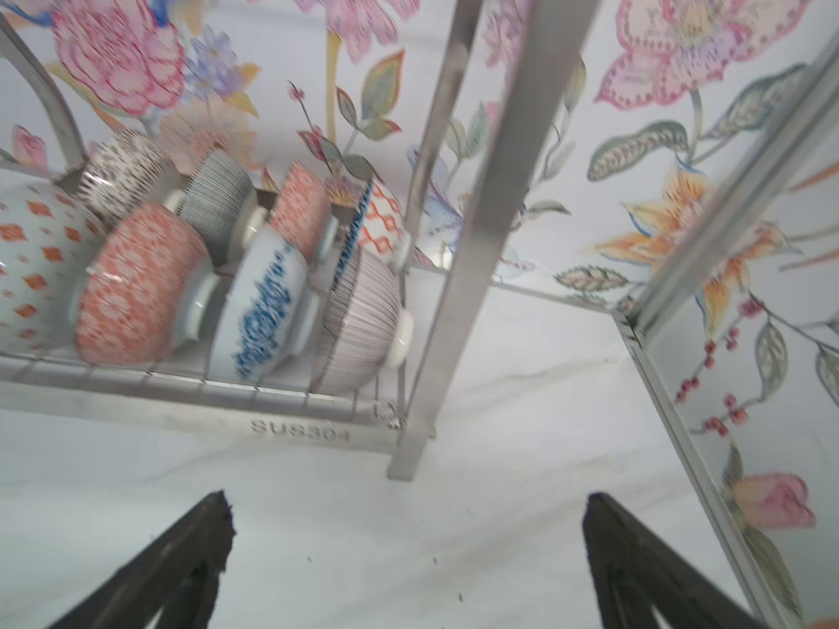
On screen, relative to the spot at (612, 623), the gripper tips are higher.
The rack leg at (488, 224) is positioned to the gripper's right.
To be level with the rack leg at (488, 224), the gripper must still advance 0.096 metres.
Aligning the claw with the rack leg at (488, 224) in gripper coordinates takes 0.039 metres right and 0.046 metres up.
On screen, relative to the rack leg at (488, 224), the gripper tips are lower.
